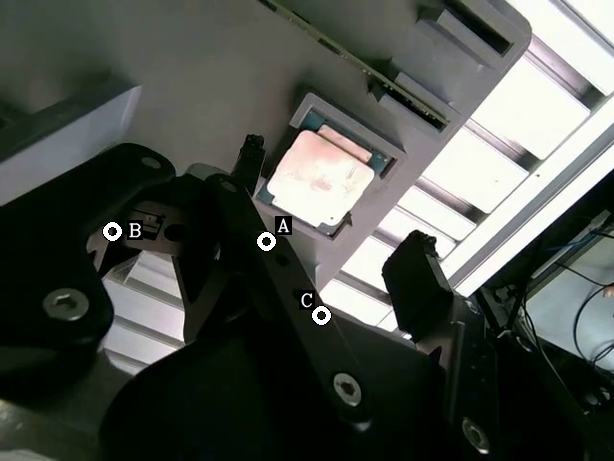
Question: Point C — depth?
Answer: It's 0.075m away.

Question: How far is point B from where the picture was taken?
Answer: It's roughly 0.090m from the lens.

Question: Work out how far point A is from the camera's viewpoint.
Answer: Close to 0.090m.

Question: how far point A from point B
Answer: That's roughly 0.037m.

